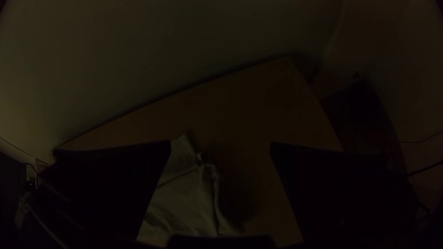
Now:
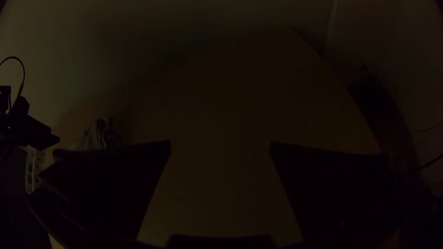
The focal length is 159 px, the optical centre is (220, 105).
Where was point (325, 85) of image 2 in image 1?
[318, 134]
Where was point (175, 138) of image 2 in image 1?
[187, 184]
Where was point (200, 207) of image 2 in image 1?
[214, 236]
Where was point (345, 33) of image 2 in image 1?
[342, 51]
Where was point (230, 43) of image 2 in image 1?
[231, 80]
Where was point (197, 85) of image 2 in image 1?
[201, 133]
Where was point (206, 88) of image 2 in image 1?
[211, 136]
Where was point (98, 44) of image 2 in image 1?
[91, 82]
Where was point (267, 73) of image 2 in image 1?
[267, 122]
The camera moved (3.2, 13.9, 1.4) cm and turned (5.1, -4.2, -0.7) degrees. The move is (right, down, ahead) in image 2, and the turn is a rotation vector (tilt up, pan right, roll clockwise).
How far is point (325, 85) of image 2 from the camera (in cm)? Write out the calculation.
Same point in image 1: (318, 134)
Lens distortion: too large to triangulate
Estimated depth ≈ 27.4 cm
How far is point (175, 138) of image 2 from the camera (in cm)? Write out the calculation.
Same point in image 1: (187, 184)
Lens distortion: too large to triangulate
Estimated depth ≈ 28.8 cm
